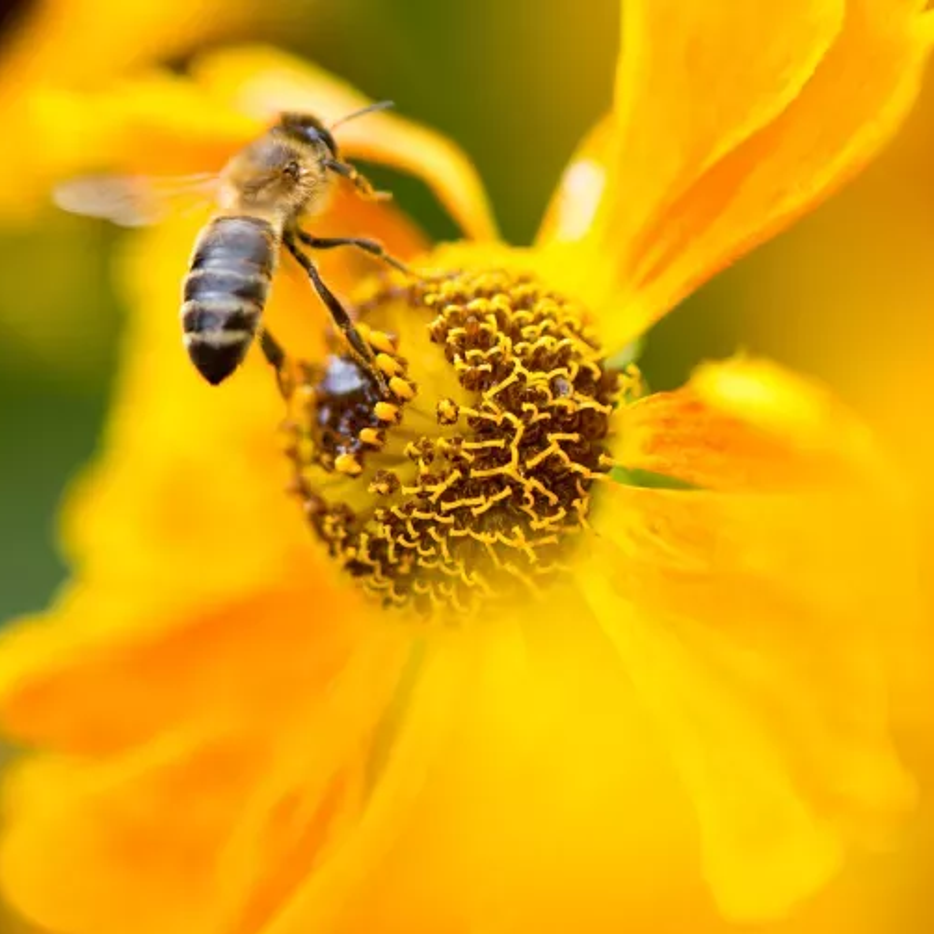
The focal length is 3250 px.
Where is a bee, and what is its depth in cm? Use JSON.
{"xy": [250, 237], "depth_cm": 14.0}
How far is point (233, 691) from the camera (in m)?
0.148
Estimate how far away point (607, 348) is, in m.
0.138
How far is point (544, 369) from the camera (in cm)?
13.7
